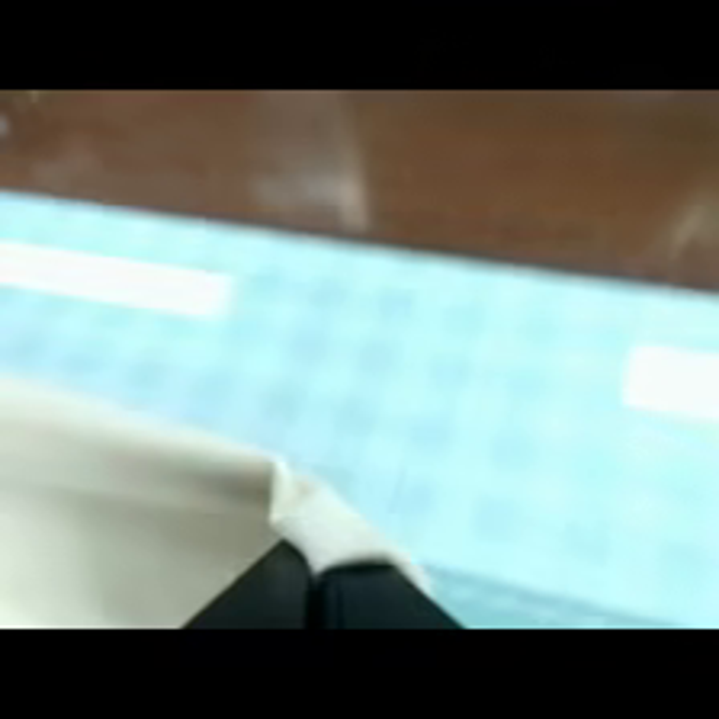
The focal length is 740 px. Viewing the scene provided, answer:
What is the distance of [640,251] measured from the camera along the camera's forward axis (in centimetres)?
78.5

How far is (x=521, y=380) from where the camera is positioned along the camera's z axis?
0.724m

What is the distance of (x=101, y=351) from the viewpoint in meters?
0.806

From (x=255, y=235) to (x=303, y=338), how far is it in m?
0.163

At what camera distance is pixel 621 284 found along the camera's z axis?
766 mm

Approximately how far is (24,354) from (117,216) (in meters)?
0.213

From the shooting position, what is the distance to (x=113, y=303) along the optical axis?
837 millimetres

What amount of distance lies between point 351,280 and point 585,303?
247 millimetres

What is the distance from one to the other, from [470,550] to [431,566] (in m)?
0.036

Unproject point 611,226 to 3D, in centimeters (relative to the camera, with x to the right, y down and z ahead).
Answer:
(32.8, -19.1, 80.9)

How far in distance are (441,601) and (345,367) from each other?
0.257 metres

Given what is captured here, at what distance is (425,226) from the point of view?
33.12 inches

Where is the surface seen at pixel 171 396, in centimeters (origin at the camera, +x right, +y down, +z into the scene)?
(-14.5, -0.4, 76.2)

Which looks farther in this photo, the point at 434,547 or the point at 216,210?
the point at 216,210

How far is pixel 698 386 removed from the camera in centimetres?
69.5

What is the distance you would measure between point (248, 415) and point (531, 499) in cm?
28.2

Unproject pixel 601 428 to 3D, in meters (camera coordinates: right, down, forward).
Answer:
(0.269, 0.026, 0.685)

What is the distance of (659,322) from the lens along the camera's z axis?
0.736 metres

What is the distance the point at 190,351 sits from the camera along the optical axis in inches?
31.12
